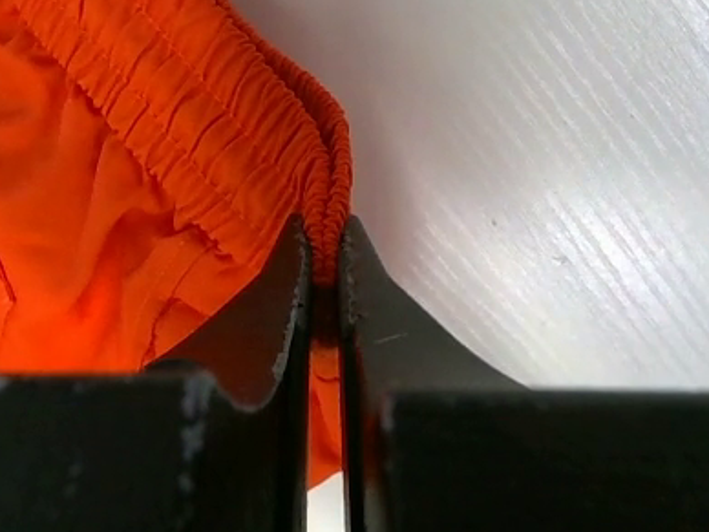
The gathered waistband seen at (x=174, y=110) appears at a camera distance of 7.9 inches.
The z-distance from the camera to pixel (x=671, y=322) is 8.9 inches.
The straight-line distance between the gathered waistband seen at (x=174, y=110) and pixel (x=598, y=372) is 6.2 inches.
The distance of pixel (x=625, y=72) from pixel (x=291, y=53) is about 3.9 inches.
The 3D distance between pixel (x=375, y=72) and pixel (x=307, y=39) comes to 0.9 inches.
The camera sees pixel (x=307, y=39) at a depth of 8.5 inches.
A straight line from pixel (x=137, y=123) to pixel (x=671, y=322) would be 6.8 inches long.
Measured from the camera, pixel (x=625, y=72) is 7.8 inches away.
